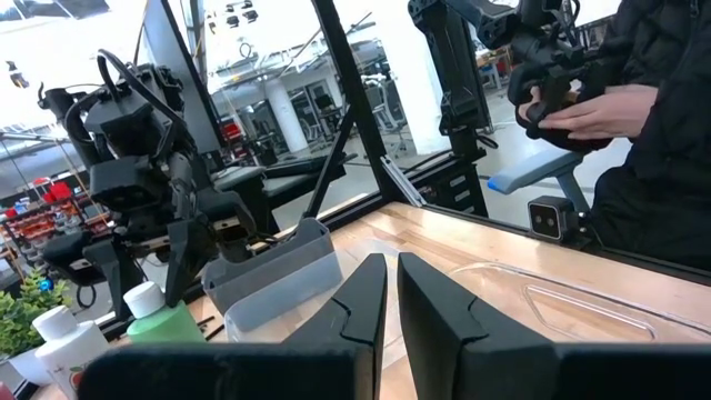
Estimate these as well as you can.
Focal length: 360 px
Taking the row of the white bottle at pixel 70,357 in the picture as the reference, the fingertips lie above it.
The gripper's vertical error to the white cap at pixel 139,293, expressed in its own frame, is 5.0in down.
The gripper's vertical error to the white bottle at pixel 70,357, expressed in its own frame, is 9.1in down.
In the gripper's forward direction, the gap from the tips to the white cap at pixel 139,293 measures 6.8in.
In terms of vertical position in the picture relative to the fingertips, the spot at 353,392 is further down.
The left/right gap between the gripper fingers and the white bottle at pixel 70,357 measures 12.7in to the left.
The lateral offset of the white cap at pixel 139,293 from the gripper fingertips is 8.0in to the left.
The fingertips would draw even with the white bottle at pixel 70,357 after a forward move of 8.1in.
